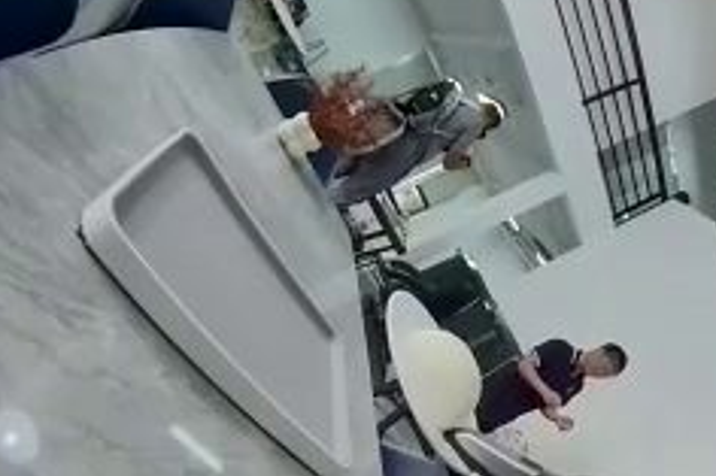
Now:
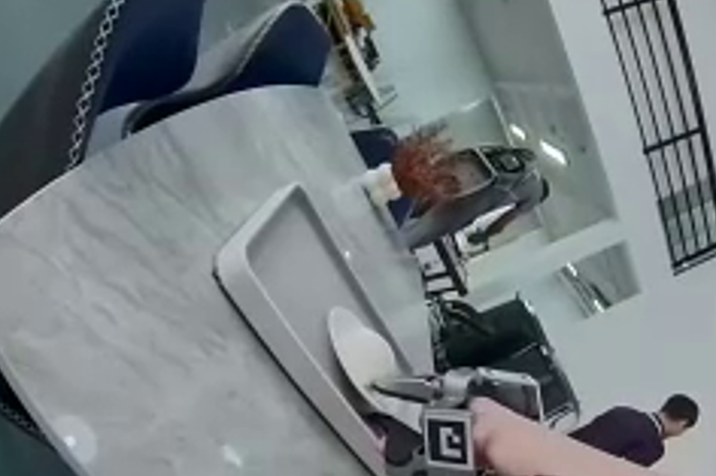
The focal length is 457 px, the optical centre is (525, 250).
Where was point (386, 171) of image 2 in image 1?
[303, 120]
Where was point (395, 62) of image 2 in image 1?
[325, 14]
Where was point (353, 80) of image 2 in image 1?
[280, 35]
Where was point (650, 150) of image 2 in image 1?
[589, 101]
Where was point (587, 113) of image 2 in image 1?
[524, 64]
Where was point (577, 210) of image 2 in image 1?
[517, 163]
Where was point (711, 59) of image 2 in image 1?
[650, 8]
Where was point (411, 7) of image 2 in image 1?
out of view
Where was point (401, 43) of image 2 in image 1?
out of view
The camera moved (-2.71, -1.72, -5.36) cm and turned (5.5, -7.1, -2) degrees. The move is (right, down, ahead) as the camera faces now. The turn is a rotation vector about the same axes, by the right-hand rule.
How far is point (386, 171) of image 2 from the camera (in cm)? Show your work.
Match in image 1: (303, 120)
Lens distortion: too large to triangulate
Depth by eye ~ 110.6 cm
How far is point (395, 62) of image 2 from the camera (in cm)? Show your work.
Match in image 1: (325, 14)
Lens distortion: too large to triangulate
Depth by eye ~ 633.9 cm
